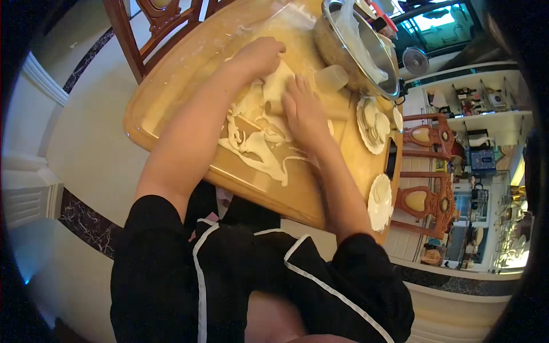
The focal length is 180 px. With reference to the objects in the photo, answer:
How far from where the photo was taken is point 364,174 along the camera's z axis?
0.472 m

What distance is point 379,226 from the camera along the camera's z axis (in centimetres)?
49.8

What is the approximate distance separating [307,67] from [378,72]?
18.7 cm

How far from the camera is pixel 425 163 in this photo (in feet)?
3.566

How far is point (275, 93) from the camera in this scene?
0.325 meters

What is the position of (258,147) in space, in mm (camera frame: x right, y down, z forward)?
(-23, -43, 300)

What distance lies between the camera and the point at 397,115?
0.528 metres

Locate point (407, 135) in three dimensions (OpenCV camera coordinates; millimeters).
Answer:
(1254, -333, 1240)

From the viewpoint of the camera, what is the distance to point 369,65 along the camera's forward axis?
319mm

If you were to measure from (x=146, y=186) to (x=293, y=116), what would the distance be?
0.837 feet

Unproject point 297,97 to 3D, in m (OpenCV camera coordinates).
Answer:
(0.049, -0.140, 0.308)

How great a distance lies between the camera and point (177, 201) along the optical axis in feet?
0.668

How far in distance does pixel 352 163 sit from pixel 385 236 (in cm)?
40.9

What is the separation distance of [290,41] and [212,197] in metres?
0.548

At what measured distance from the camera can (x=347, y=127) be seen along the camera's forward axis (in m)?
0.431

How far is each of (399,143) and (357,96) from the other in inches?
13.43

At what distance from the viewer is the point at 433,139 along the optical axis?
3.370ft
